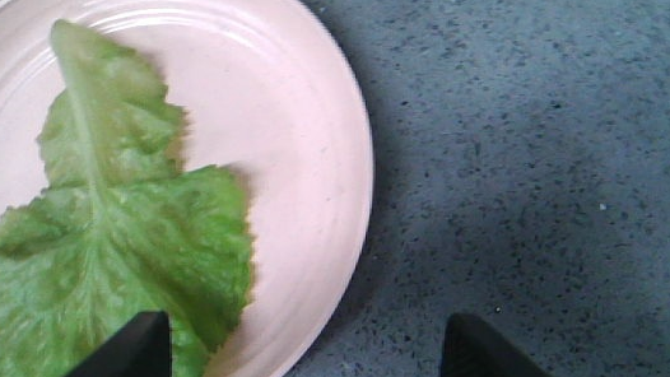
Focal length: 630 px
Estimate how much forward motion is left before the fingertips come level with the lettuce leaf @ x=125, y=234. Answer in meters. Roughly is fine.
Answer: 0.12 m more.
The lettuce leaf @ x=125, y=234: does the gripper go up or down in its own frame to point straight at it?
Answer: It's down.
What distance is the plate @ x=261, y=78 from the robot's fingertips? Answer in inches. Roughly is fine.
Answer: Approximately 7 in.
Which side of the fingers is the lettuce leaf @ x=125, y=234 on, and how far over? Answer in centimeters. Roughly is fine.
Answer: Looks like 7 cm left.
